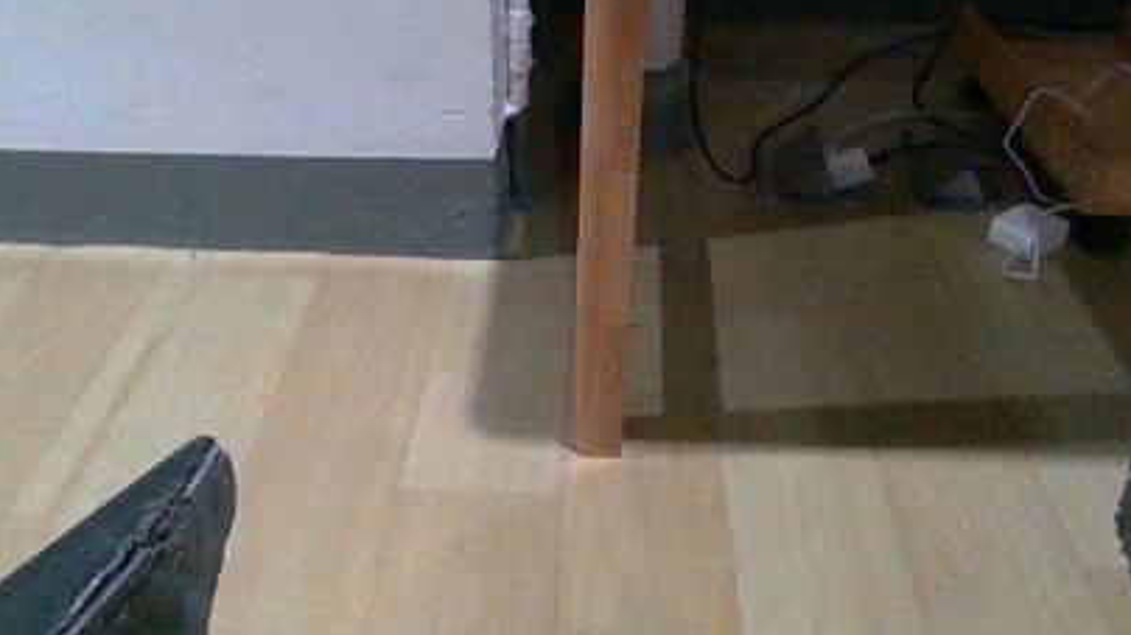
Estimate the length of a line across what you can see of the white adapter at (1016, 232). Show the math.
Real span ≈ 7.8 cm
Opposite edges: (989, 232), (1068, 232)
Span in the image = 1068 - 989 = 79 px
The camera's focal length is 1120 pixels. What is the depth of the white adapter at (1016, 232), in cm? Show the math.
Depth = focal length * real span / span in the image = 1120 * 7.8 / 79 = 110.6 cm
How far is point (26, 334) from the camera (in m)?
1.008
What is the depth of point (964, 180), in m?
1.240
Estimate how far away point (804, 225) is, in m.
1.183
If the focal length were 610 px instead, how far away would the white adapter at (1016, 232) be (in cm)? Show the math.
Depth = focal length * real span / span in the image = 610 * 7.8 / 79 = 60.2 cm
